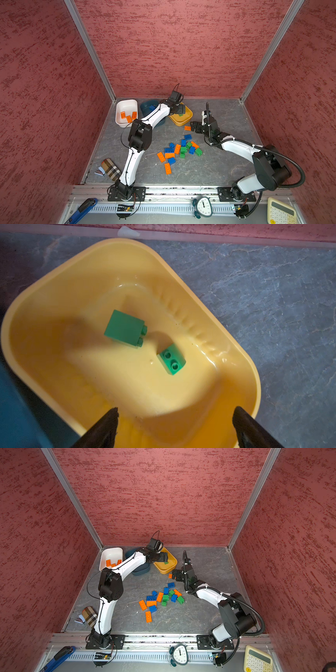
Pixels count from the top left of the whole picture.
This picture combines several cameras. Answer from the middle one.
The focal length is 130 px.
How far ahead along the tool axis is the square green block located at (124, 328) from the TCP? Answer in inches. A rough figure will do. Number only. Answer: 3
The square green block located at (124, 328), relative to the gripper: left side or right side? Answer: left
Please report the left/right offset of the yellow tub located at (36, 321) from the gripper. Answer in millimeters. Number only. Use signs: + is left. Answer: +133
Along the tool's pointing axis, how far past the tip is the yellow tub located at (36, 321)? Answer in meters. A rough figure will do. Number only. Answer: 0.06
